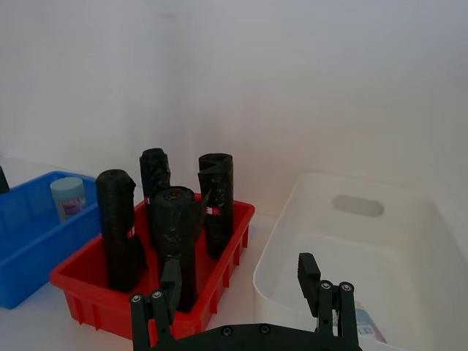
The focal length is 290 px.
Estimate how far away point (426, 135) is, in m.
0.427
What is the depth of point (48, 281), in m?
0.389
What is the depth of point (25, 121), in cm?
71.9
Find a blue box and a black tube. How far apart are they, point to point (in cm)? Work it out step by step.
Blue box: pixel (36, 241), depth ≈ 36.0 cm
Black tube: pixel (216, 168), depth ≈ 37.9 cm
Offset in the image plane ≈ 24.5 cm
Depth offset = 37.9 - 36.0 = 1.9 cm
Distance = sqrt(offset in the image plane^2 + depth offset^2) = sqrt(24.5^2 + 1.9^2) = 24.6 cm
